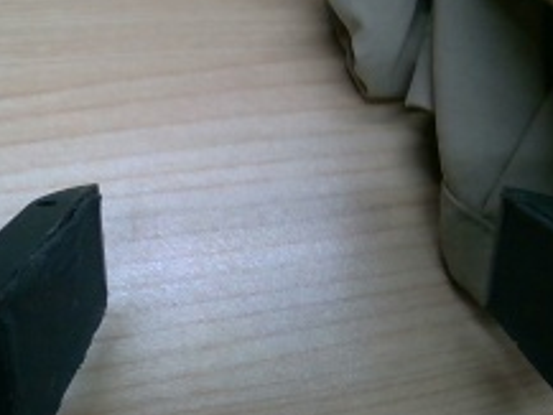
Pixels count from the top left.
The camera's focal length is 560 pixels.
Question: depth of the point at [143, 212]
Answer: About 4.9 inches

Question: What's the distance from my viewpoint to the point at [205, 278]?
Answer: About 4.7 inches

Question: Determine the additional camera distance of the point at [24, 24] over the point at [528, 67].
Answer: About 1.1 inches

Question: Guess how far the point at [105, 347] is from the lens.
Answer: About 4.3 inches

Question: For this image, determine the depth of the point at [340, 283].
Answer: About 4.9 inches

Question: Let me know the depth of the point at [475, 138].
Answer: About 4.7 inches

